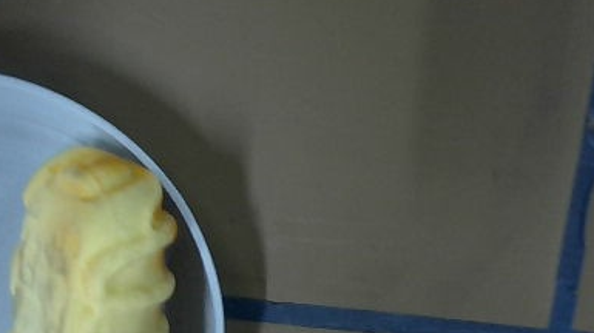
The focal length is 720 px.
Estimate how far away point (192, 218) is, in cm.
26.1
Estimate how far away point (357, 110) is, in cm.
28.0
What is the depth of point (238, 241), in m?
0.291
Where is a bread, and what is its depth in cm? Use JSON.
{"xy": [90, 278], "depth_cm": 23.0}
